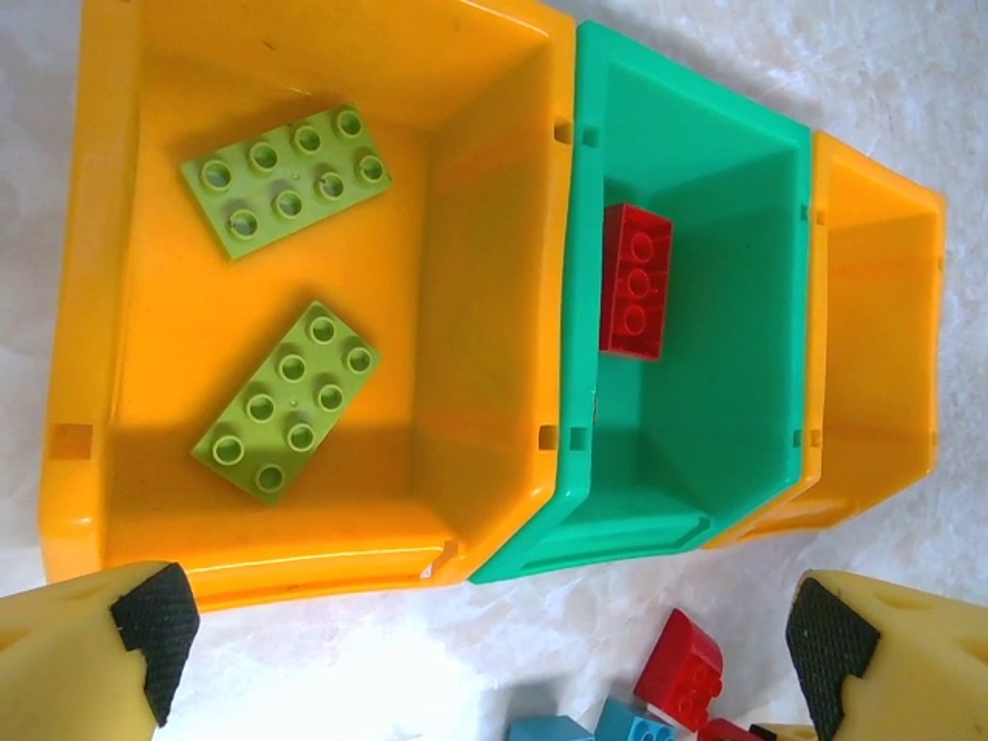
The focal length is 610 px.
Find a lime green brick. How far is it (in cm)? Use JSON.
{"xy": [266, 436], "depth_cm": 19.5}
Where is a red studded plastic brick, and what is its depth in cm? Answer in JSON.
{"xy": [636, 235], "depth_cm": 26.4}
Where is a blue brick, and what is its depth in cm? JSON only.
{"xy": [625, 718], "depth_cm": 28.3}
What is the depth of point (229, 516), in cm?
19.0
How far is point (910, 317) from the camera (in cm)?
30.5
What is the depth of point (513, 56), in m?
0.179
